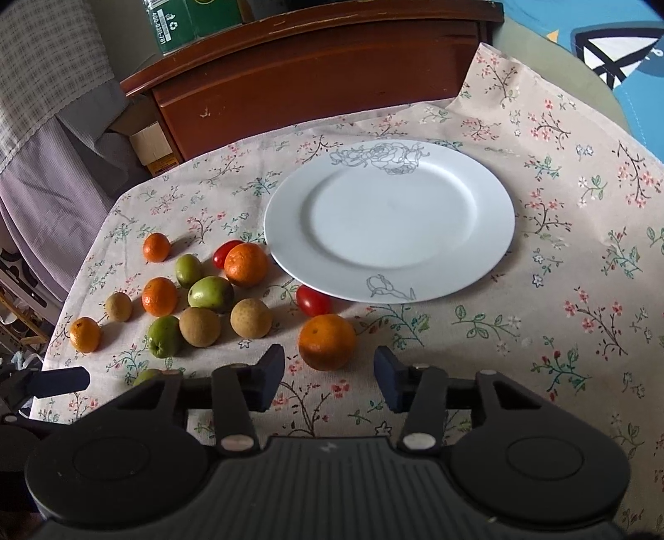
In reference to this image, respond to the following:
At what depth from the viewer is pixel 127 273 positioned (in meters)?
0.283

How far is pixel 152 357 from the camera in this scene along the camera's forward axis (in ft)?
0.673

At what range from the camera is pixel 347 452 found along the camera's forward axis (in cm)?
5.4

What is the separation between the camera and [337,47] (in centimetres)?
29.0

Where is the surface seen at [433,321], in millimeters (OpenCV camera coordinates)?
(66, 26, 183)

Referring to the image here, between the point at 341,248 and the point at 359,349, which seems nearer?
the point at 359,349

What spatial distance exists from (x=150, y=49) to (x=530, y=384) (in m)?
0.958

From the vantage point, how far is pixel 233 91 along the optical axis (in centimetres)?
32.4

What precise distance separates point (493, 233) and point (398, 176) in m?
0.113

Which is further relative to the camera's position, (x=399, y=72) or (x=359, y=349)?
(x=399, y=72)

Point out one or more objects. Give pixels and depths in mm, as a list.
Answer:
- orange (327,342): 163 mm

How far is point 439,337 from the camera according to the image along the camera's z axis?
6.93 inches

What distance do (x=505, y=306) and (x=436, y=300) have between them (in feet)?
0.154

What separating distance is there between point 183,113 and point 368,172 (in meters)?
0.265

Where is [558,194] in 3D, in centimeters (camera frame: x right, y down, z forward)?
(21.9, -8.1, 22.6)

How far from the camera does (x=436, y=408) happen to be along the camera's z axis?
7.0 cm

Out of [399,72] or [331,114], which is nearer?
[399,72]

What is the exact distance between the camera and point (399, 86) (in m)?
0.336
